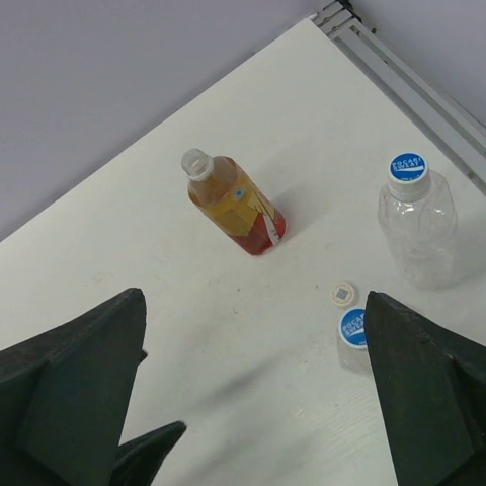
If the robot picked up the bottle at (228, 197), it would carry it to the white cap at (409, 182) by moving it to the right in the frame.
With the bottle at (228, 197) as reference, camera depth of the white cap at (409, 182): closer.
